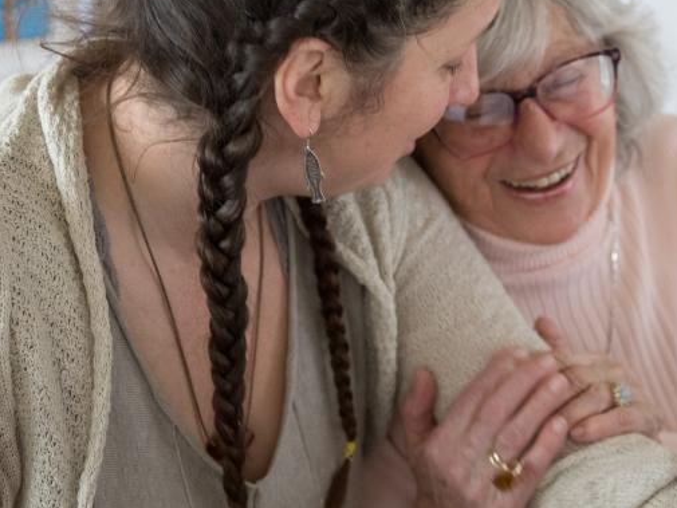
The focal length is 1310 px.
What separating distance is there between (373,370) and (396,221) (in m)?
0.16

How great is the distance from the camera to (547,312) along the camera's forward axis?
1.52 m

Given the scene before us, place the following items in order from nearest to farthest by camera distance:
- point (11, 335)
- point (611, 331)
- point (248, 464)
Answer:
point (11, 335)
point (248, 464)
point (611, 331)

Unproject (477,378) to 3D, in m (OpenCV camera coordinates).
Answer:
(0.14, 0.12, 1.27)

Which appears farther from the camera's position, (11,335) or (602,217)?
(602,217)

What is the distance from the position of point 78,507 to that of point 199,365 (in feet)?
0.63

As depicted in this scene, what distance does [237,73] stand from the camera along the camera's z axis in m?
1.05

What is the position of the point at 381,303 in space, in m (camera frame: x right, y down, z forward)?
(0.04, 0.05, 1.31)

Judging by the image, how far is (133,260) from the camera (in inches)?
46.9

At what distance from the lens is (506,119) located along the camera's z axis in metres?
1.43

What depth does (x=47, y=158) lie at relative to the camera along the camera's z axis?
113 centimetres

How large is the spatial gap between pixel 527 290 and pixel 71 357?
0.60 metres

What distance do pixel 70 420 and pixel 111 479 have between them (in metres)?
0.10

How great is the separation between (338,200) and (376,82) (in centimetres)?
23

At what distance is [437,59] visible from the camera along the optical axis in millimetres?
1113

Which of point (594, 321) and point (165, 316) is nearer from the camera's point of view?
point (165, 316)

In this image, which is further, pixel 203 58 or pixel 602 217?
pixel 602 217

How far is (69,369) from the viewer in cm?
110

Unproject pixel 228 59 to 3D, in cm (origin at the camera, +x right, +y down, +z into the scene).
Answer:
(-9, -16, 105)

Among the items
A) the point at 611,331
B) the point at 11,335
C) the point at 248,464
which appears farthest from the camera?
the point at 611,331

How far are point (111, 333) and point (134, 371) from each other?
0.05m

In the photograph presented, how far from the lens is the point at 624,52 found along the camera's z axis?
4.87ft

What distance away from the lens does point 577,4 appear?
142cm
